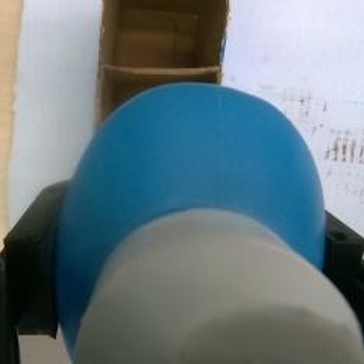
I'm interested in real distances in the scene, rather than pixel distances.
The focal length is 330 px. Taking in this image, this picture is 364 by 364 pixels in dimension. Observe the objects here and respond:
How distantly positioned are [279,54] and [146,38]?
0.560ft

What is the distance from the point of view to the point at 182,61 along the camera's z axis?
1.384ft

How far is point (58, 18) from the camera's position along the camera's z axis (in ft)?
1.333

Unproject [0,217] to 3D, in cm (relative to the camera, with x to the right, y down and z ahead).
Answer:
(-26.5, 5.2, 45.0)

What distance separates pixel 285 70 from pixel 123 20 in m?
0.216

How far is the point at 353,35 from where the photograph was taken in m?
0.447

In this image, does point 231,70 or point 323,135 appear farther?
point 323,135

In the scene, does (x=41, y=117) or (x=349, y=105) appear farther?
(x=349, y=105)

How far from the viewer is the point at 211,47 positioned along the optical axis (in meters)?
0.311

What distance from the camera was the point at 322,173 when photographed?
1.551 ft

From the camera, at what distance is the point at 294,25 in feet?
1.428

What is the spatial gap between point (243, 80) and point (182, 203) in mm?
395

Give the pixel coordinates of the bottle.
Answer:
(193,165)

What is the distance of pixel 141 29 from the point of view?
411 mm

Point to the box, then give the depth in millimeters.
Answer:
(163, 46), 417 millimeters

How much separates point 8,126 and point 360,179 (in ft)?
1.600

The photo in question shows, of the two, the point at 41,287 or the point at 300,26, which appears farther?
the point at 300,26

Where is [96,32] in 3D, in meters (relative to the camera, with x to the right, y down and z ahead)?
(-0.111, -0.193, 0.413)

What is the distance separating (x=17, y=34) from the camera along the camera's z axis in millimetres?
410
